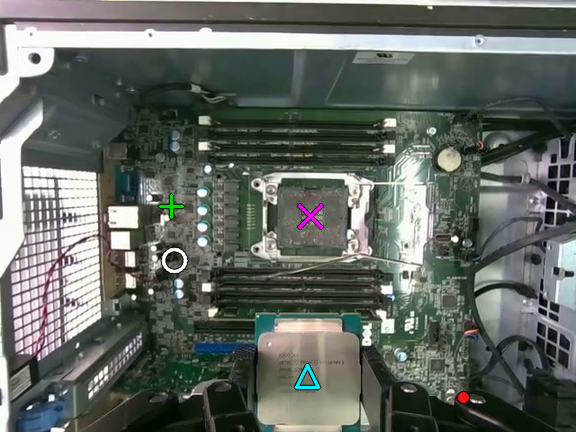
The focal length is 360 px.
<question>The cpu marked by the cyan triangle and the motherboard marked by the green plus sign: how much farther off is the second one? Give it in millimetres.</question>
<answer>155 mm</answer>
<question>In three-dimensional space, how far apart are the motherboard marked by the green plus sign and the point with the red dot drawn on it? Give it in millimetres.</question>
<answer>255 mm</answer>
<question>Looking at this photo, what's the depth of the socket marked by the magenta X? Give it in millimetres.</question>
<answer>302 mm</answer>
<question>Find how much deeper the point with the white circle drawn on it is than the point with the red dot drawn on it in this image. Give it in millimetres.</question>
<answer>197 mm</answer>
